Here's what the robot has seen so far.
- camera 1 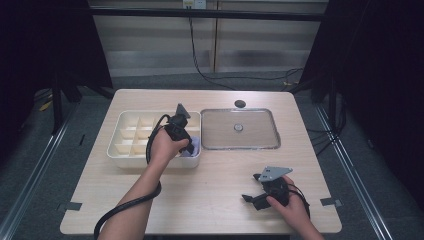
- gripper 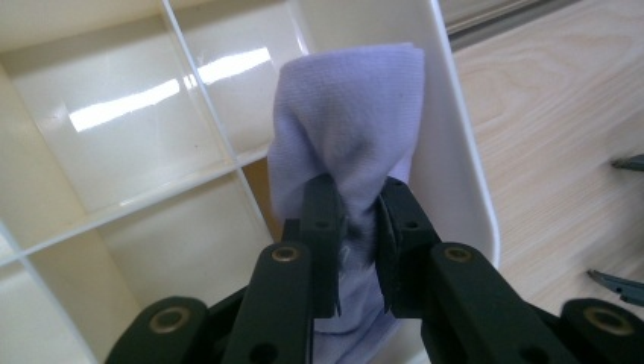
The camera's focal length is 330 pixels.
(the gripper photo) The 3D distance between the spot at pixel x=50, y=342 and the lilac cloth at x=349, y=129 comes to 14.0 cm.
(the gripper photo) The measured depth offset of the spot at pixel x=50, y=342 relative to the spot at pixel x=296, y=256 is 5.7 cm.
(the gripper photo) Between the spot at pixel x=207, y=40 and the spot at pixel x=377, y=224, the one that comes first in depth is the spot at pixel x=377, y=224.
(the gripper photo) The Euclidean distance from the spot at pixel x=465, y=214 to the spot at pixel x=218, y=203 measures 9.8 cm.
